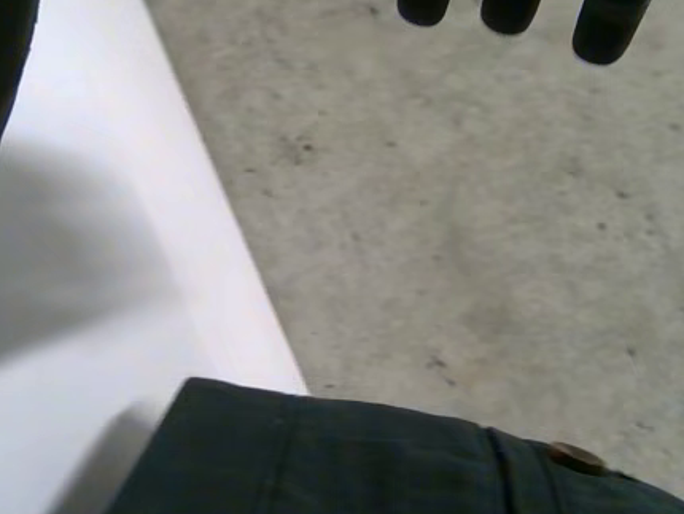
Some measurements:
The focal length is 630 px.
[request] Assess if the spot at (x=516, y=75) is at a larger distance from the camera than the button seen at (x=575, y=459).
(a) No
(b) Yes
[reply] (b)
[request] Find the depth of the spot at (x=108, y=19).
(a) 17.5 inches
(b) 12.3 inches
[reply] (a)
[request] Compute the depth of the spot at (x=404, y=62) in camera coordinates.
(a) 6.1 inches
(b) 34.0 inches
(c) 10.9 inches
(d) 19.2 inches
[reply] (d)
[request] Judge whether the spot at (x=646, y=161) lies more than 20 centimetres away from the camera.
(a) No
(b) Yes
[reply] (b)
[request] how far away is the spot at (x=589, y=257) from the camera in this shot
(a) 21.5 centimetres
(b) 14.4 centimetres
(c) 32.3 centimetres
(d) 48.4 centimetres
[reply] (d)
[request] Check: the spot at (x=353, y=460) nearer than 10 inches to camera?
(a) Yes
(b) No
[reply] (a)
